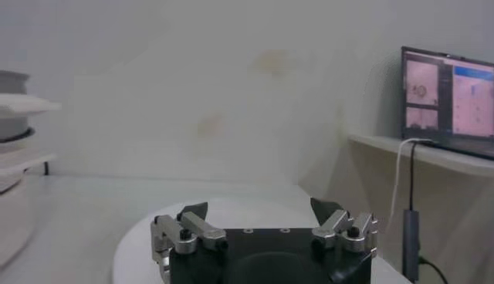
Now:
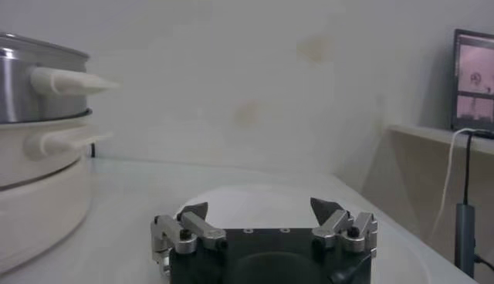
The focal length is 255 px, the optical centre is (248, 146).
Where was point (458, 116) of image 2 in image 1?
[408, 126]
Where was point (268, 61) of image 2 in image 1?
[228, 75]
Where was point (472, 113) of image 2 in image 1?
[420, 123]
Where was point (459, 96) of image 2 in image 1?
[408, 108]
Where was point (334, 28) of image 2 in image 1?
[291, 44]
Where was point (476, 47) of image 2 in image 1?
[421, 63]
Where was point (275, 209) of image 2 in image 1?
[231, 224]
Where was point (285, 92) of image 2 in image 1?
[246, 106]
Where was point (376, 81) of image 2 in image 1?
[333, 94]
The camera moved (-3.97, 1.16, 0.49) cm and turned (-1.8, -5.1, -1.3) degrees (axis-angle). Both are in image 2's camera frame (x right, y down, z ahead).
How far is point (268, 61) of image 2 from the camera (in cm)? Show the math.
Same point in image 1: (228, 75)
Lens distortion: small
Without the rotation = (228, 75) rotated by (1.8, 5.1, 1.3) degrees = (252, 66)
Shift in x = 252 - 268 = -16 px
Pixels from centre = 252 - 248 = 4 px
Depth = (focal length · move right - pixels from centre · move ahead) / shift = (255 · (-3.97) - 4 · 0.49) / (-16) = (-1012.35 - 1.96) / (-16) = -1014.31 / (-16) = 63.4 cm
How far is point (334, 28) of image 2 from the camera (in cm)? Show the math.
Same point in image 1: (291, 44)
Lens distortion: small
Without the rotation = (291, 44) rotated by (1.8, 5.1, 1.3) degrees = (318, 34)
Shift in x = 318 - 334 = -16 px
Pixels from centre = 318 - 248 = 70 px
Depth = (focal length · move right - pixels from centre · move ahead) / shift = (255 · (-3.97) - 70 · 0.49) / (-16) = (-1012.35 - 34.3) / (-16) = -1046.65 / (-16) = 65.4 cm
